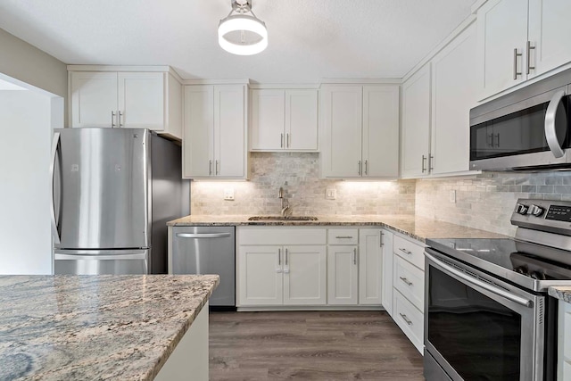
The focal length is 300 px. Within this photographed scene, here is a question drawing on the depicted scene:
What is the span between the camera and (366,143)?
3.19 meters

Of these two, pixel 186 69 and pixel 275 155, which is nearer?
pixel 186 69

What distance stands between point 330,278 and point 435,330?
127cm

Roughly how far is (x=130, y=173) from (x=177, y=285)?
184 centimetres

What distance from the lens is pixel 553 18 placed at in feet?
4.22

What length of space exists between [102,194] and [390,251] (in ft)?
8.38

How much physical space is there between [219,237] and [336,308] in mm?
1330

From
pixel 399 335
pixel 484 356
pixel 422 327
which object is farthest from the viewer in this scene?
pixel 399 335

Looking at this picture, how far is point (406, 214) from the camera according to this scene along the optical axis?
3488 millimetres

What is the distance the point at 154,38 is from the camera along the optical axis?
7.48 feet

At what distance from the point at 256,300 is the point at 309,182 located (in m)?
1.41

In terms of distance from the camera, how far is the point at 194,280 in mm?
1146

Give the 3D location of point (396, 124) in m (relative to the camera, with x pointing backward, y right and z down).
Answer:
(-3.17, 1.16, -0.69)

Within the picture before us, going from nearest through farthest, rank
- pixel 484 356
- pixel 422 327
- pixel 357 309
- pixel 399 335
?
pixel 484 356 < pixel 422 327 < pixel 399 335 < pixel 357 309

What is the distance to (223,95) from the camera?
3.20m

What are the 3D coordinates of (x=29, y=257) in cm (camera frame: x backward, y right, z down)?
(-324, -272, 71)

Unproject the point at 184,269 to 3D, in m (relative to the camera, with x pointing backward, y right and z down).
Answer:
(-2.91, -0.97, 0.75)

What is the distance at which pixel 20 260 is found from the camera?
10.6 feet

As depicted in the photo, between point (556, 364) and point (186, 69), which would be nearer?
point (556, 364)

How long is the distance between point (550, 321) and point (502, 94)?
1124mm

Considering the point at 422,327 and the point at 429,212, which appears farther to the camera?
the point at 429,212

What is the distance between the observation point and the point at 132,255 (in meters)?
2.60

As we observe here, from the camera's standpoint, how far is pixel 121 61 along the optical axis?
2.72m
